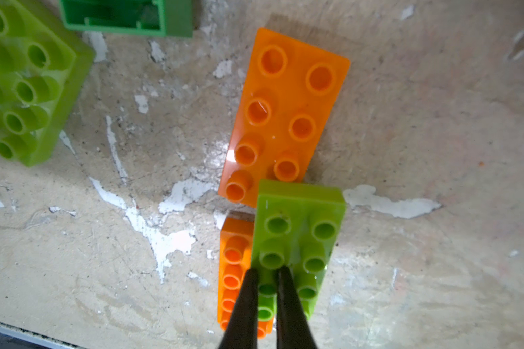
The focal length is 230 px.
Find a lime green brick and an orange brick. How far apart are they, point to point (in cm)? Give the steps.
Lime green brick: pixel (300, 212), depth ≈ 8.2 cm
Orange brick: pixel (296, 74), depth ≈ 7.5 cm
Offset across the image ≈ 4.4 cm
Depth offset = 8.2 - 7.5 = 0.7 cm
Total distance = √(offset across the image² + depth offset²) = √(4.4² + 0.7²) = 4.5 cm
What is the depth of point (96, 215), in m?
0.126
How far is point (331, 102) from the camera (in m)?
0.078
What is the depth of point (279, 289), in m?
0.081
